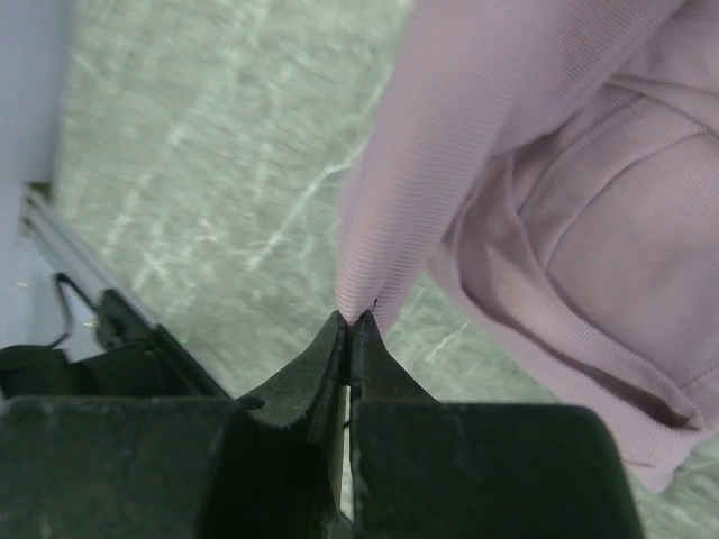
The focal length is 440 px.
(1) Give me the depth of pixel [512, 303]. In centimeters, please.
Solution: 20.5cm or so.
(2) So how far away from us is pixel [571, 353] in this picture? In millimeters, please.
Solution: 192mm, roughly.
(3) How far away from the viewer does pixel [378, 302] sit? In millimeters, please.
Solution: About 152mm from the camera.
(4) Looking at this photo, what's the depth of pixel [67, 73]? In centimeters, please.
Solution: About 44.7cm.
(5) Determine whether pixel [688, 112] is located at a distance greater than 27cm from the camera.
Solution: No.
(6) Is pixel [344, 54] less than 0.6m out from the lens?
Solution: Yes.
